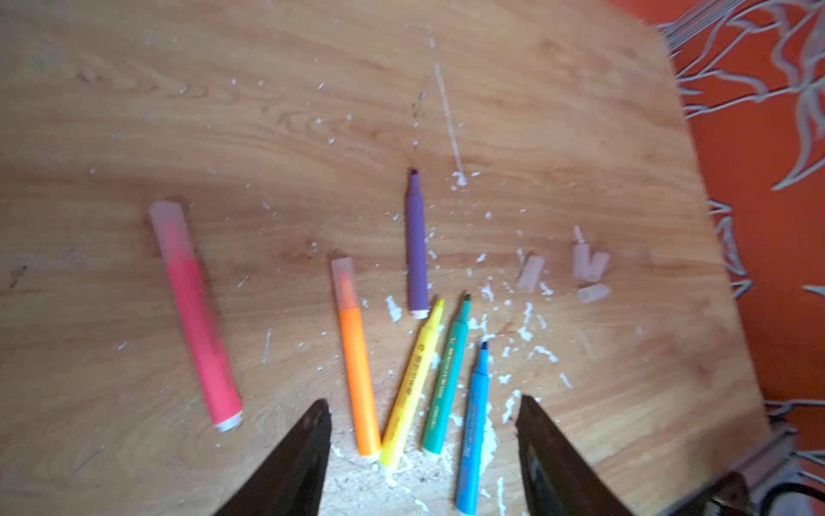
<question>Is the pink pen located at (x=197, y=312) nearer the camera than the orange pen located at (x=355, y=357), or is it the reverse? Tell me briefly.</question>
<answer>The pink pen, it seems.</answer>
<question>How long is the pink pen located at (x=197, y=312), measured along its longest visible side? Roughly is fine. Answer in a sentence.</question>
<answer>My estimate is 13 cm.</answer>
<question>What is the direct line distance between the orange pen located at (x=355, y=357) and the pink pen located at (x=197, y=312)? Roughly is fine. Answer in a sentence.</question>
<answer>The distance is about 10 cm.</answer>
